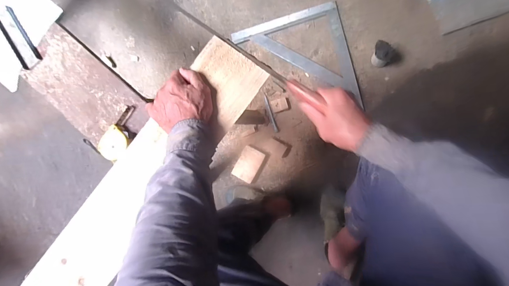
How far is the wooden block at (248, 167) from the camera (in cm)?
90.3
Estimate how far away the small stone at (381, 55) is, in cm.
81.9
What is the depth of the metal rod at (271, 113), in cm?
92.2
